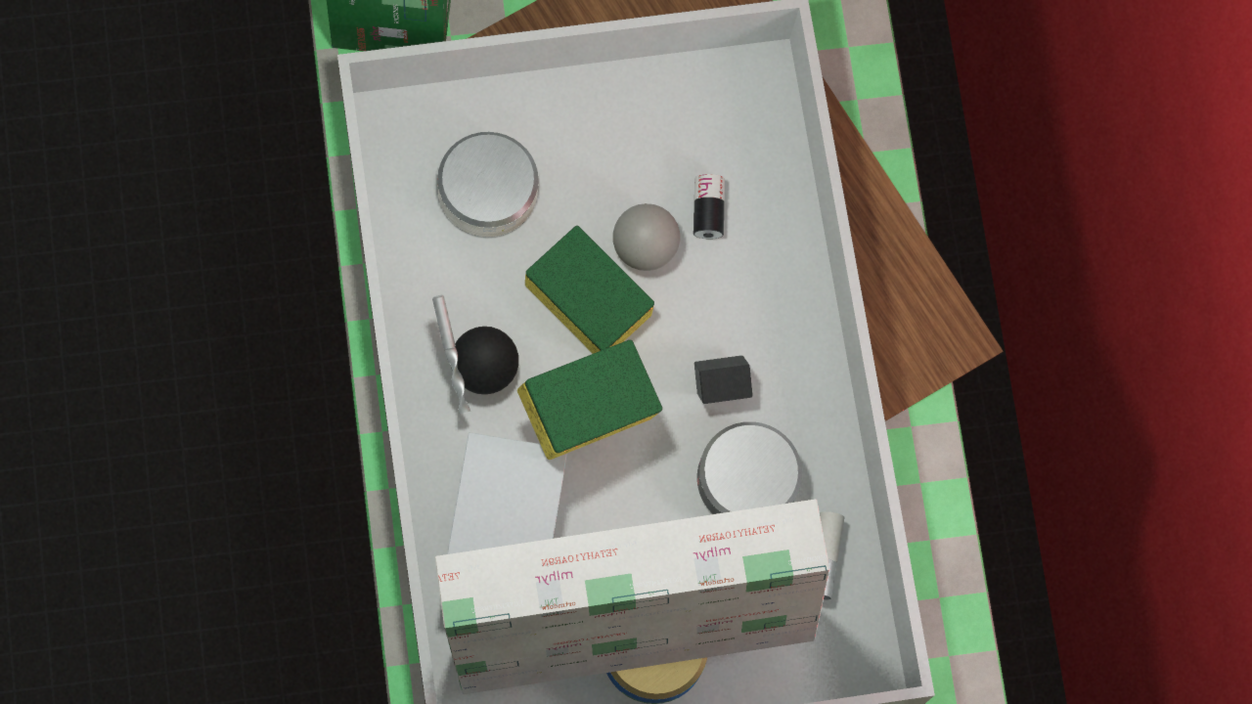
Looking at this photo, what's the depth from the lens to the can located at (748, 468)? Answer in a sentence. The can located at (748, 468) lies at roughly 230 centimetres from the camera.
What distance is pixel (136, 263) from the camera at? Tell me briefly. Pixel (136, 263) is at a depth of 326 centimetres.
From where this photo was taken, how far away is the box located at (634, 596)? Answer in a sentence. The box located at (634, 596) has a depth from the camera of 205 centimetres.
